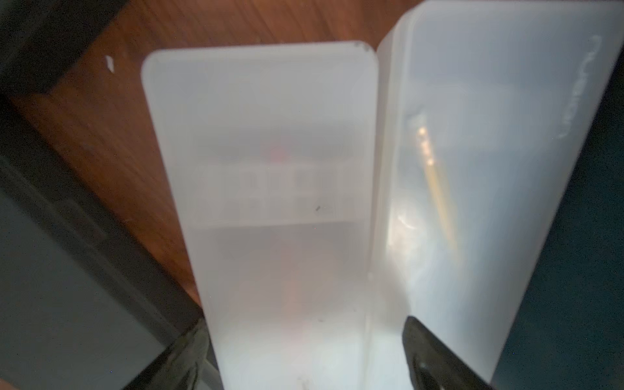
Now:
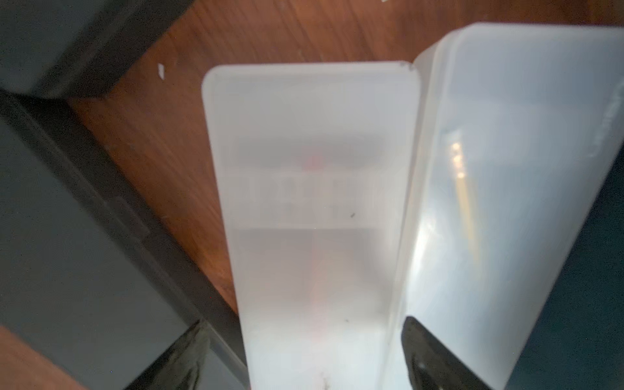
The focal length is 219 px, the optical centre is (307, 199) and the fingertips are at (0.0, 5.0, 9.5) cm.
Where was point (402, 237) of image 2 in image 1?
[373, 230]
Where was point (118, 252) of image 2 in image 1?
[68, 259]
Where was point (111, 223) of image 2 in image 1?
[60, 228]
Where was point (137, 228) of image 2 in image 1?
[91, 233]
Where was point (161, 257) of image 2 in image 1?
[121, 263]
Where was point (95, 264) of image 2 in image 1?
[43, 273]
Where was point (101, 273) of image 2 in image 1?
[52, 283]
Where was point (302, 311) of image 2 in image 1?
[277, 312]
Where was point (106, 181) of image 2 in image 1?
[54, 183]
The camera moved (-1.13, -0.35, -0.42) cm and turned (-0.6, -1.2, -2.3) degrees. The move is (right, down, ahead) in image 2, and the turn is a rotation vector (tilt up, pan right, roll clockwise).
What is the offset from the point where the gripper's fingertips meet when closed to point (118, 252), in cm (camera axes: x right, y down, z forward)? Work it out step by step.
In image 1: (68, 259)
Lens distortion: small
Without the rotation = (68, 259) rotated by (0.6, 1.2, 2.3) degrees = (76, 246)
Shift in x = 76 − 118 = -42 px
Pixels from centre = 76 − 307 = -231 px
Depth = (focal length × move right − pixels from centre × move ahead) ÷ shift = (219 × (-1.13) − (-231) × (-0.42)) ÷ (-42) = (-247.47 − 97.02) ÷ (-42) = -344.49 ÷ (-42) = 8.2 cm
Right of the camera ≈ -7.1 cm
Down from the camera ≈ 1.8 cm
From the fingertips = (right, down, depth) − fingertips = (-7.1, 1.8, 8.2) − (0.0, 5.0, 9.5) = (-7.1, -3.2, -1.3) cm
Between the fingers? no
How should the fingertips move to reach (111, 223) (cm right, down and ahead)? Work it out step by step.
In image 1: (60, 228)
Lens distortion: small
Without the rotation = (60, 228) rotated by (0.6, 1.2, 2.3) degrees = (70, 215)
Shift in x = 70 − 111 = -41 px
Pixels from centre = 70 − 307 = -237 px
Depth = (focal length × move right − pixels from centre × move ahead) ÷ shift = (219 × (-1.13) − (-237) × (-0.42)) ÷ (-41) = (-247.47 − 99.54) ÷ (-41) = -347.01 ÷ (-41) = 8.5 cm
Right of the camera = (x − centre x) × depth ÷ focal length = (111 − 307) × 8.5 ÷ 219 = -7.6 cm
Down from the camera = (y − centre y) × depth ÷ focal length = (223 − 199) × 8.5 ÷ 219 = 0.9 cm
From the fingertips = (right, down, depth) − fingertips = (-7.6, 0.9, 8.5) − (0.0, 5.0, 9.5) = (-7.6, -4.1, -1.0) cm
Between the fingers? no
